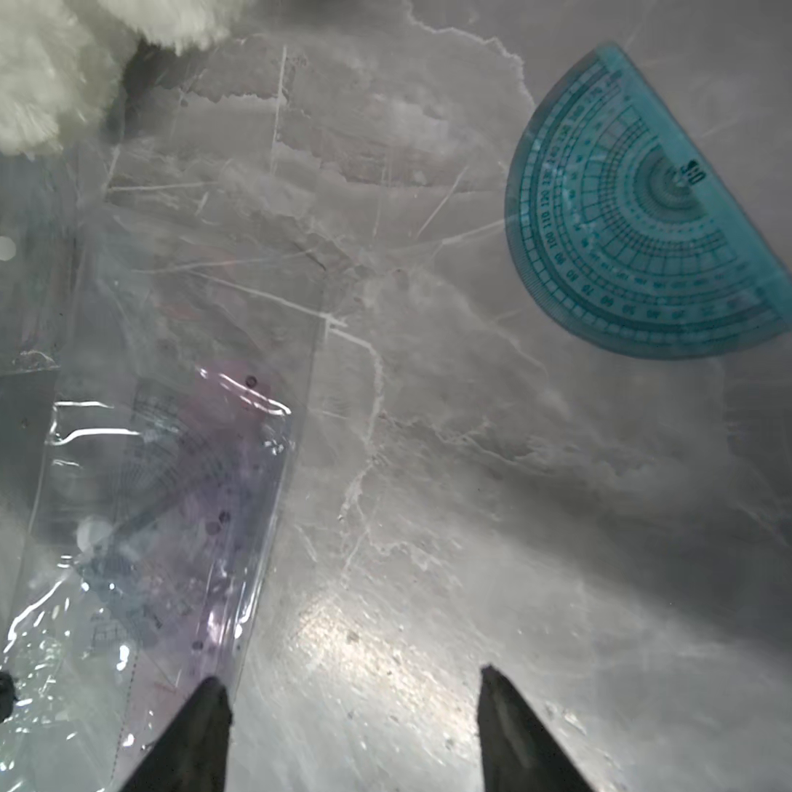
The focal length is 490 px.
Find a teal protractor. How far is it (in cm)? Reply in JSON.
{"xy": [654, 220], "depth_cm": 14.8}
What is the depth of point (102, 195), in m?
0.26
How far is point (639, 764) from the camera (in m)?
0.14
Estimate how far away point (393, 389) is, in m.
0.18
